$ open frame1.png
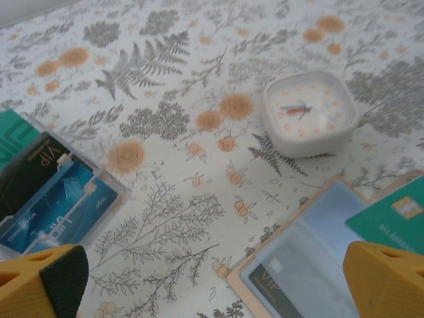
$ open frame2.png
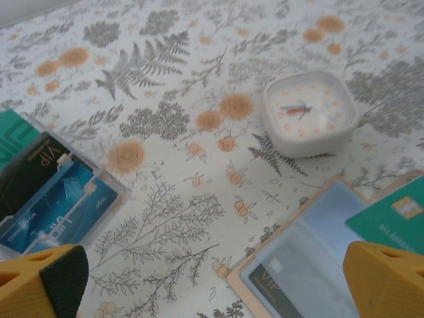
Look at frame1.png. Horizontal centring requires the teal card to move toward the right.
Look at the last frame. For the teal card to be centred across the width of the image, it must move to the right.
